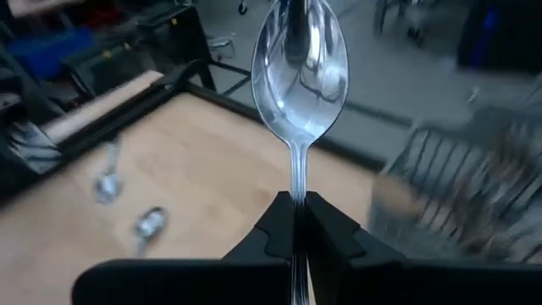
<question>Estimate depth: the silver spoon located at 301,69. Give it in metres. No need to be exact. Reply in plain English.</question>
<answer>From the viewpoint of this photo, the silver spoon located at 301,69 is 0.11 m away.</answer>
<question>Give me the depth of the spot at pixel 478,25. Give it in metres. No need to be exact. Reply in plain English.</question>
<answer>From where the picture was taken, the spot at pixel 478,25 is about 1.75 m away.</answer>
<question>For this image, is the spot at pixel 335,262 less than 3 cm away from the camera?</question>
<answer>no</answer>
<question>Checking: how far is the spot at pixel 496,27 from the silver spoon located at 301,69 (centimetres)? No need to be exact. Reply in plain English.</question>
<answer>The silver spoon located at 301,69 lies at a distance from the spot at pixel 496,27 of about 225 cm.</answer>
